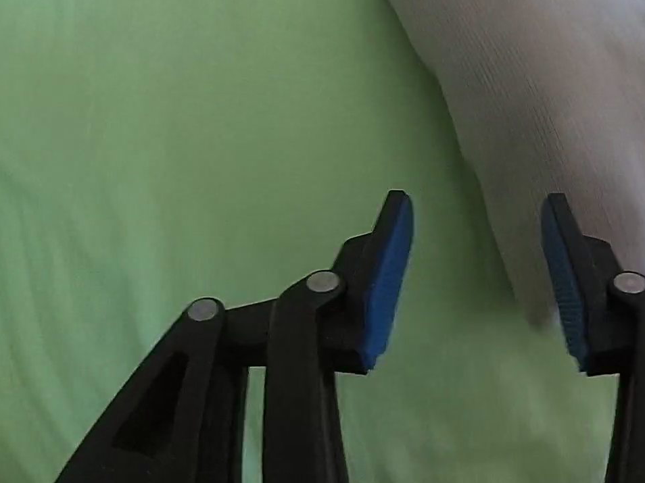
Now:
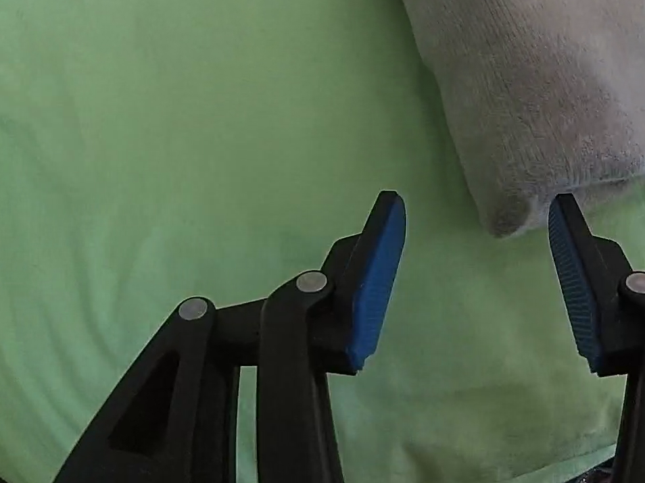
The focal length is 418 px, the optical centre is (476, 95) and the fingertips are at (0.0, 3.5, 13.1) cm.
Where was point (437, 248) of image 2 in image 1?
[475, 336]
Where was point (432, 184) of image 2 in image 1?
[468, 267]
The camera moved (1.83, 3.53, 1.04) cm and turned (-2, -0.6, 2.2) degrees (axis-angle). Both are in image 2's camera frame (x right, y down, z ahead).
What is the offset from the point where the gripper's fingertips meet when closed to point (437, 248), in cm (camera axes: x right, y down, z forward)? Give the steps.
Same point in image 1: (475, 336)
Lens distortion: too large to triangulate
Depth by eye ~ 14.3 cm
Right of the camera ~ -1.4 cm
Down from the camera ~ 5.5 cm
Offset = (right, down, depth) - fingertips = (-1.4, 5.5, 14.3) - (0.0, 3.5, 13.1) = (-1.4, 2.0, 1.2) cm
Would the fingertips close on that exact spot? no
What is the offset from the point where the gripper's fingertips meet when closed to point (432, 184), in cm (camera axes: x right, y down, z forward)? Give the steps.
Same point in image 1: (468, 267)
Lens distortion: too large to triangulate
Depth by eye ~ 15.8 cm
Right of the camera = (x - centre x) * depth / focal length = (432 - 476) * 15.8 / 418 = -1.7 cm
Down from the camera = (y - centre y) * depth / focal length = (184 - 95) * 15.8 / 418 = 3.4 cm
Offset = (right, down, depth) - fingertips = (-1.7, 3.4, 15.8) - (0.0, 3.5, 13.1) = (-1.7, -0.1, 2.7) cm
Would the fingertips close on that exact spot? no
